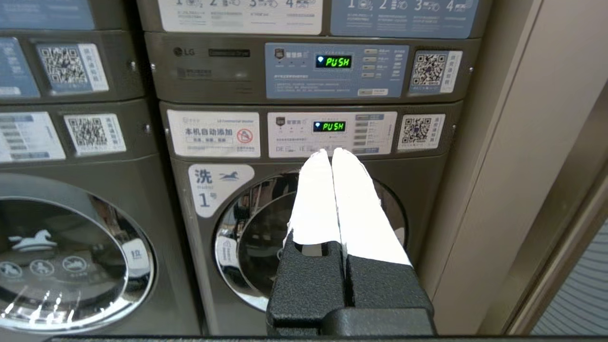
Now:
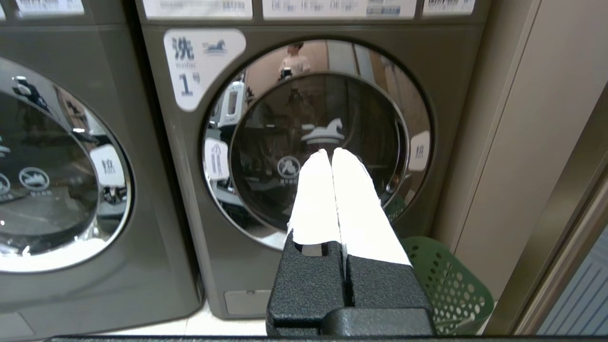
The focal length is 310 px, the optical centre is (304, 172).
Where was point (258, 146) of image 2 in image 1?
[262, 240]
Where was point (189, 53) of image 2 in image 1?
[208, 179]
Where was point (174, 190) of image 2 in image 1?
[188, 265]
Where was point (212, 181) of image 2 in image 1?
[222, 266]
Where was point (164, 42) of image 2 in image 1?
[188, 172]
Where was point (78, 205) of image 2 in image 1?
[109, 282]
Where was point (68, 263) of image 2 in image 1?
[96, 326]
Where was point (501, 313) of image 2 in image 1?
out of view
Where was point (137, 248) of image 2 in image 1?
[156, 312]
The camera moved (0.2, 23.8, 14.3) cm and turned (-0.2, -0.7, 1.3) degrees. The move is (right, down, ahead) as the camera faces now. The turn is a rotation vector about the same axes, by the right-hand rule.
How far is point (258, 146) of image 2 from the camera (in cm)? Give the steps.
In image 1: (262, 240)
Lens distortion: small
Corrected for the turn = (262, 240) rotated by (0.2, 0.7, -1.3) degrees = (267, 240)
Parallax in y = 240 − 146 = 94 px
Pixels from centre = 240 − 172 = 68 px
Depth = (focal length × move down − pixels from centre × move ahead) ÷ parallax = (310 × 23.8 − 68 × 14.3) ÷ 94 = (7378 − 972.4) ÷ 94 = 6405.6 ÷ 94 = 68.1 cm
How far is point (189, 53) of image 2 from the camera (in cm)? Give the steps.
In image 1: (208, 179)
Lens distortion: small
Corrected for the turn = (208, 179) rotated by (0.2, 0.7, -1.3) degrees = (212, 180)
Parallax in y = 180 − 53 = 127 px
Pixels from centre = 180 − 172 = 8 px
Depth = (focal length × move down − pixels from centre × move ahead) ÷ parallax = (310 × 23.8 − 8 × 14.3) ÷ 127 = (7378 − 114.4) ÷ 127 = 7263.6 ÷ 127 = 57.2 cm
